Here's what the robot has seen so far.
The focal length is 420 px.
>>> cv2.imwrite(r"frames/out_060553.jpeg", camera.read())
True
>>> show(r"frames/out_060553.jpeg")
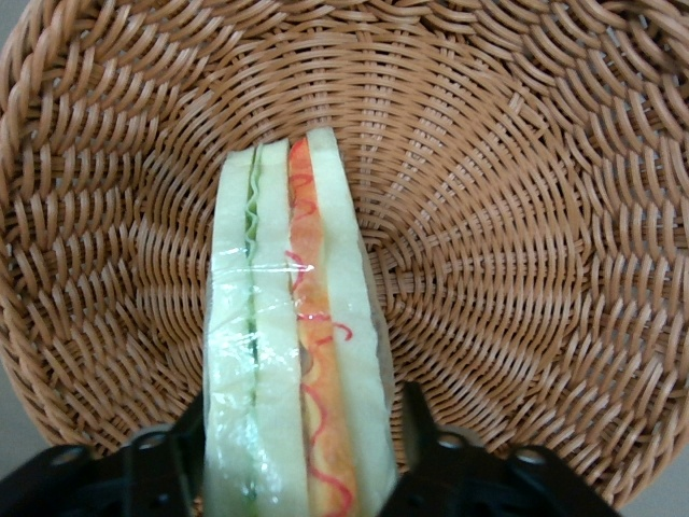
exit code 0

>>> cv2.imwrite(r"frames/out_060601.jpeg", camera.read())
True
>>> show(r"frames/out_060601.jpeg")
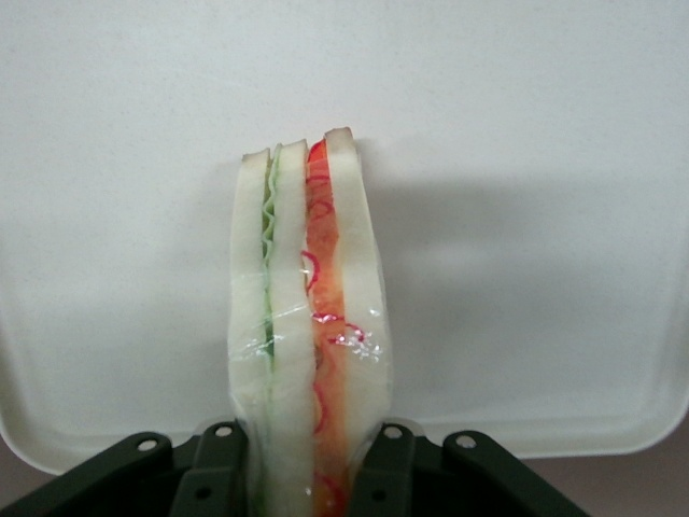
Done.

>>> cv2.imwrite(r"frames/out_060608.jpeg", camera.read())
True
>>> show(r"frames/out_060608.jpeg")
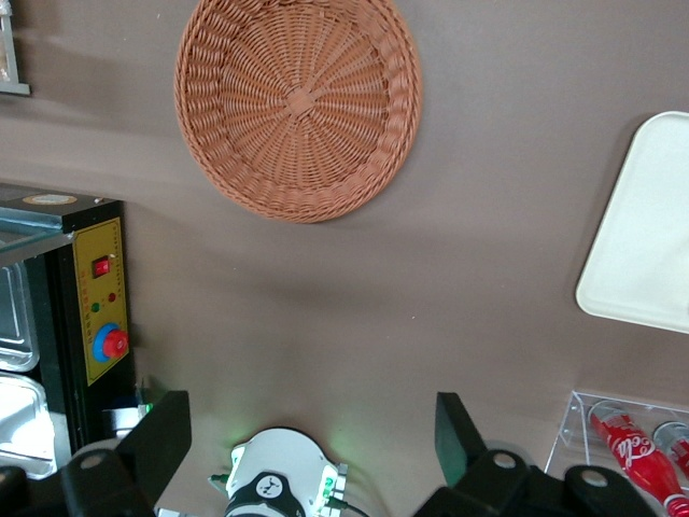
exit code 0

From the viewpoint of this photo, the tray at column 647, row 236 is 53 cm away.
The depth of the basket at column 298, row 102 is 52 cm.
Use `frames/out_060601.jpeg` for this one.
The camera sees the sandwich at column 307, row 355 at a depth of 11 cm.
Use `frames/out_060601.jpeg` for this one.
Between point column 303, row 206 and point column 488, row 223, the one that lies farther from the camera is point column 488, row 223.
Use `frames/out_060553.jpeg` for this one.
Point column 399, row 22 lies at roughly 17 cm from the camera.
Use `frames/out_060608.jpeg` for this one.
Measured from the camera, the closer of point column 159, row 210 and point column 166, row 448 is point column 166, row 448.
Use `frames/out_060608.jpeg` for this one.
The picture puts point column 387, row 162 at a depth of 50 cm.
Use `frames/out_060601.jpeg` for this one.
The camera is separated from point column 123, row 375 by 22 cm.
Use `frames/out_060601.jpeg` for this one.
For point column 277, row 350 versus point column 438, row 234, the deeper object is point column 438, row 234.
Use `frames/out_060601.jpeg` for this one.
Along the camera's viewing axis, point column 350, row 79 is 18 cm out.
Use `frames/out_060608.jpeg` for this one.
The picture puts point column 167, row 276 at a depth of 64 cm.
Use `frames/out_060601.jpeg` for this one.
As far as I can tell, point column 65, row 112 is 18 cm from the camera.
